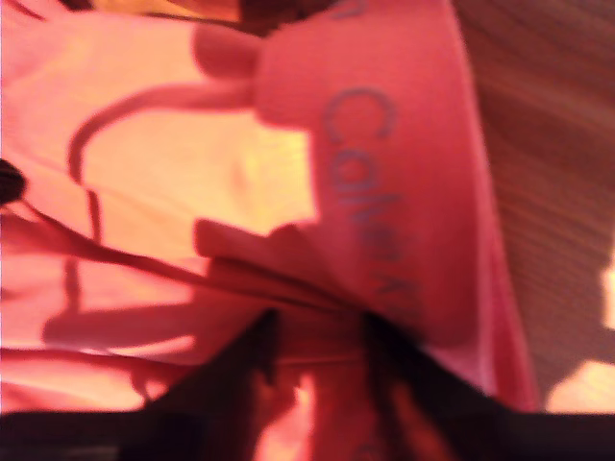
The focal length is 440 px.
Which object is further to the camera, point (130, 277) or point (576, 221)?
point (130, 277)

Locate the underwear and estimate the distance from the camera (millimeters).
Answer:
(173, 191), 141 millimeters

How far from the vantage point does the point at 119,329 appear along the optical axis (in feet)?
0.507

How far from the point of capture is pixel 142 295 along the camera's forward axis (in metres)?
0.157

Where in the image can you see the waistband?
(385, 191)

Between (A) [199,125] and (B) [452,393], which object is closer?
(B) [452,393]

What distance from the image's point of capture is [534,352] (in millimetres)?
122

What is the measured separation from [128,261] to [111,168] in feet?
0.124

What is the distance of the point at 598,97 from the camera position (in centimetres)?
10.1

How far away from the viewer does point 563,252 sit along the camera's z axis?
0.370 feet

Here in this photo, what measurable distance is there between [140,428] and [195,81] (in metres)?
0.106

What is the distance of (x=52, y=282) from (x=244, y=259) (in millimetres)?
78

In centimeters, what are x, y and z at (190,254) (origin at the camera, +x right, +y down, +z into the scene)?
(-4.3, 0.9, 15.4)

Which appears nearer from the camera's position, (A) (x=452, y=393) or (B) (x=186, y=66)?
(A) (x=452, y=393)

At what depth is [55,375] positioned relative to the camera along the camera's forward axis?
0.164 metres

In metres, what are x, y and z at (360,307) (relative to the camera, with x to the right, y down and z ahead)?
(0.015, 0.024, 0.138)

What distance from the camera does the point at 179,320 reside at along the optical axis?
152mm

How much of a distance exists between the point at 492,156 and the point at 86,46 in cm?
12.6

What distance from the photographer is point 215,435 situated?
2.96 inches
